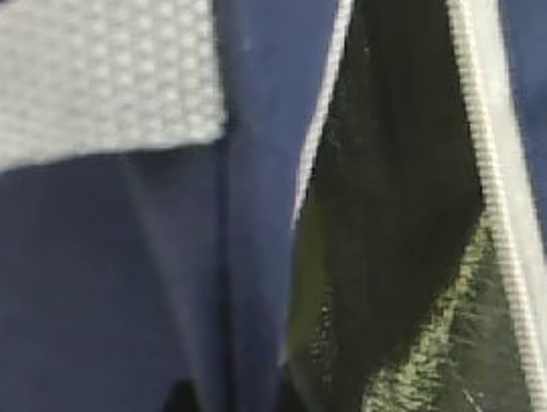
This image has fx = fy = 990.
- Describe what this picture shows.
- It is a blurry close-up of a blue fabric item with a woven whitish strip at the upper left and a pale-edged zipped opening that shows a dark interior.
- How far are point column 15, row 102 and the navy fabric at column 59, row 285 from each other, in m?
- About 0.04 m apart.
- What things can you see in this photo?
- Navy blue fabric, a patch of woven white material, an open zipper with pale edges, and a dark inside with some frayed greenish fibres.
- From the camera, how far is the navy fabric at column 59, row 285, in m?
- I'd estimate 0.15 m.
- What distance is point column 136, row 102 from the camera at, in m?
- Somewhere near 0.11 m.
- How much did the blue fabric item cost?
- The photo doesn't show what it cost, so I can't tell.
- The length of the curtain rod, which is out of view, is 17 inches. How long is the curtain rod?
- 17 inches
